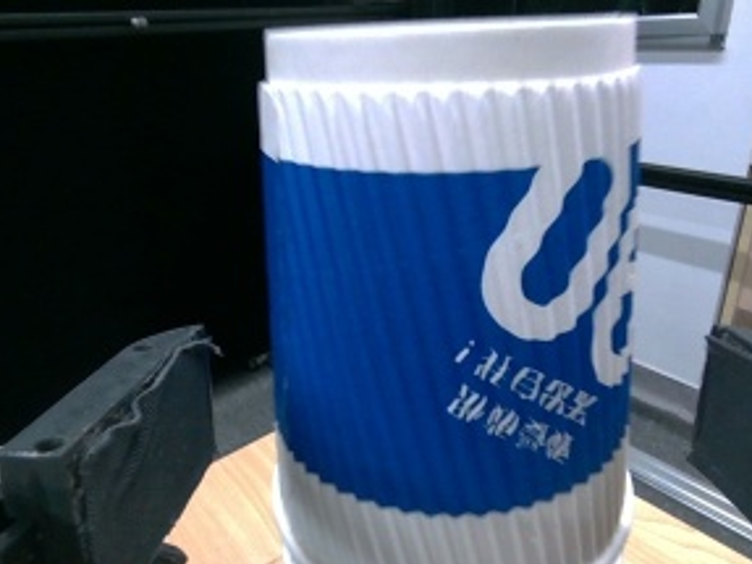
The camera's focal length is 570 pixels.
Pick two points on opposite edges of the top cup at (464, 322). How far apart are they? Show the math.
True size ≈ 6.0 cm
Edge pixels: (271, 322), (630, 322)
Size in the image = 630 − 271 = 359 px
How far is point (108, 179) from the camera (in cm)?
116.5
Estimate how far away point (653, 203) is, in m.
1.443
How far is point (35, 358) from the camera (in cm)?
116.1
